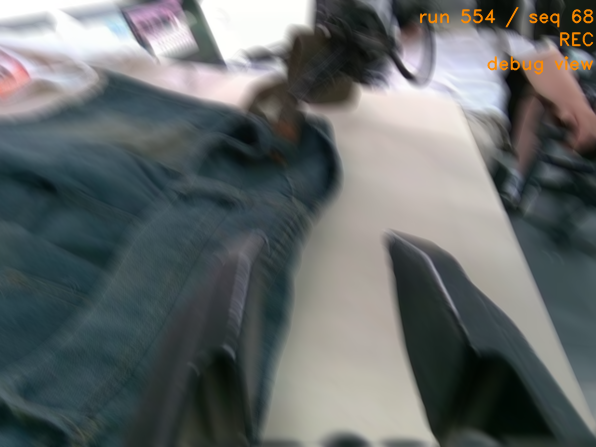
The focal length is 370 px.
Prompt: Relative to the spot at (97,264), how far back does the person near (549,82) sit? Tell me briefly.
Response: I'd say 66.5 cm.

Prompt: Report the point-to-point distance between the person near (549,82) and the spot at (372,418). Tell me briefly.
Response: Approximately 103.8 cm.

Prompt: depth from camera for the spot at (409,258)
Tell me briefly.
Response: Its depth is about 8.3 cm.

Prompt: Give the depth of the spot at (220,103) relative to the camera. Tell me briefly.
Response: It's about 52.6 cm away.

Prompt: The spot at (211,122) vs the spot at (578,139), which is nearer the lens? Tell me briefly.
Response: The spot at (211,122) is closer to the camera.

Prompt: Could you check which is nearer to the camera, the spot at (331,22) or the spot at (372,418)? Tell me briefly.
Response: That would be the spot at (372,418).

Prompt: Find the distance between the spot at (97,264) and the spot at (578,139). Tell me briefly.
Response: Approximately 103.6 cm.

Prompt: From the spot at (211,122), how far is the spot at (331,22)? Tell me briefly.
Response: About 18.9 cm apart.

